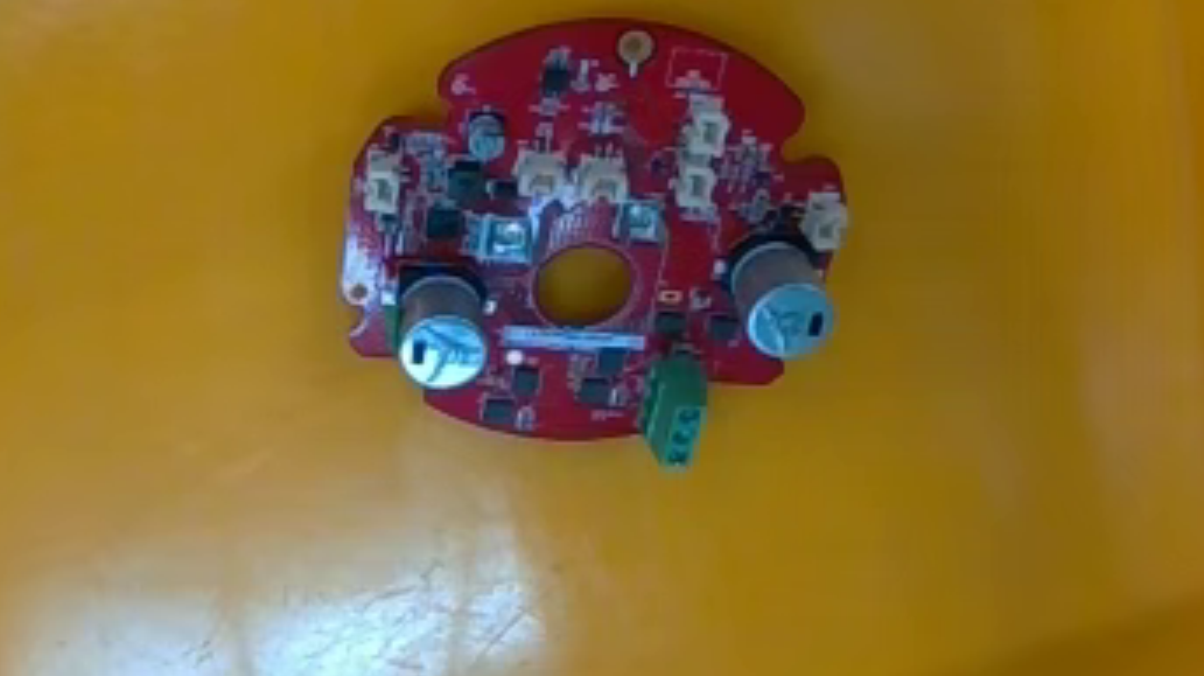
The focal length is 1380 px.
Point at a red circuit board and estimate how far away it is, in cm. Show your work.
Position in the image: (677, 159)
Opposite edges: (348, 229), (841, 229)
Span in pixels = 841 − 348 = 493 px
True span ≈ 9.0 cm
Distance from the camera = focal length × true span / span in pixels = 1380 × 9.0 / 493 = 25.2 cm
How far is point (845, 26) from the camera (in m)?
0.255
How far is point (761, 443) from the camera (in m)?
0.284
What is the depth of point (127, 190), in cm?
25.6
